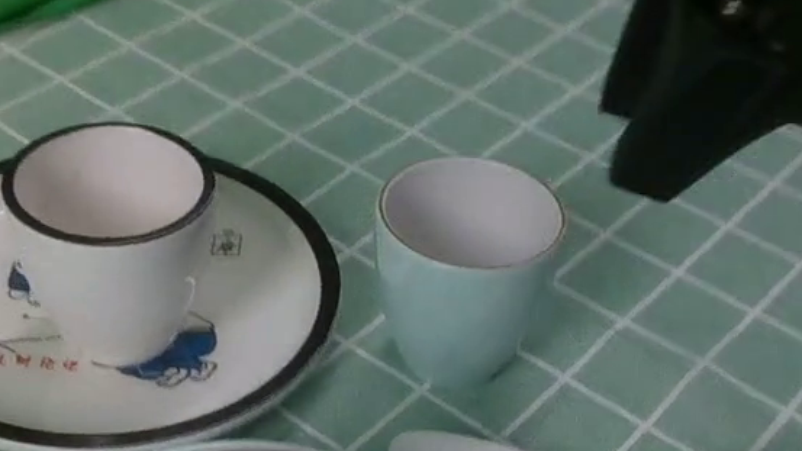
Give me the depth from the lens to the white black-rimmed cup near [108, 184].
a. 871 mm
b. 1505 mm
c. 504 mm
c
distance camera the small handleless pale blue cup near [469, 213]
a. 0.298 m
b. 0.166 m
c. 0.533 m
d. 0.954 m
c
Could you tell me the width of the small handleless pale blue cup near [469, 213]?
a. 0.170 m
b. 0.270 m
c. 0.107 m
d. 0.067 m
d
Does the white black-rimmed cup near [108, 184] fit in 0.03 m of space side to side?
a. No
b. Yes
a
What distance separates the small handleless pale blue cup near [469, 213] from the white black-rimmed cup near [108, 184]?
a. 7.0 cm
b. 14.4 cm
b
